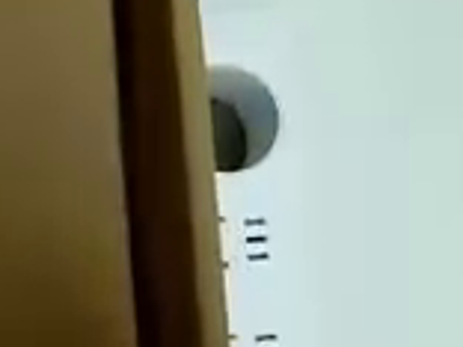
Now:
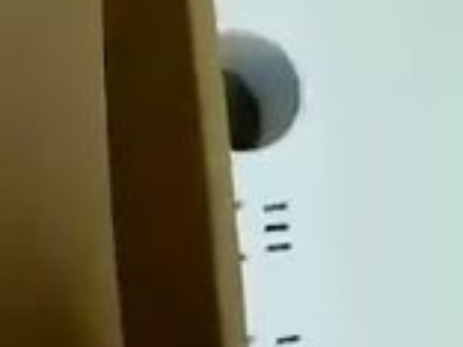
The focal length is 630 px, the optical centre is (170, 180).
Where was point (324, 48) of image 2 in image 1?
[306, 76]
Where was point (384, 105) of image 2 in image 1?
[362, 128]
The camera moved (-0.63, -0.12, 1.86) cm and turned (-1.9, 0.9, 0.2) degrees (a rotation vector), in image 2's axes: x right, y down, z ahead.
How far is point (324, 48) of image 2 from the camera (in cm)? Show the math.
Same point in image 1: (306, 76)
Lens distortion: too large to triangulate
Depth by eye ≈ 20.3 cm
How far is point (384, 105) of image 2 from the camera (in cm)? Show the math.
Same point in image 1: (362, 128)
Lens distortion: too large to triangulate
Depth by eye ≈ 20.5 cm
